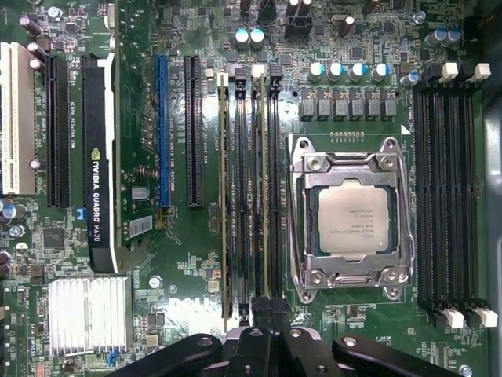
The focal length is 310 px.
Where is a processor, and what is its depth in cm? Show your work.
Pixel: (351, 220)
Edges: (353, 180), (353, 254)
Span in the image = 254 - 180 = 74 px
Physical span ≈ 4.5 cm
Depth = focal length · physical span / span in the image = 310 · 4.5 / 74 = 18.9 cm
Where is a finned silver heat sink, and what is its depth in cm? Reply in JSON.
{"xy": [89, 313], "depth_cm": 17.9}
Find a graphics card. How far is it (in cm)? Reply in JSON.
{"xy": [97, 158], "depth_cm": 12.2}
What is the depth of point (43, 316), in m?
0.19
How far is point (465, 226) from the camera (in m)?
0.20
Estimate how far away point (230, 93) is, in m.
0.19
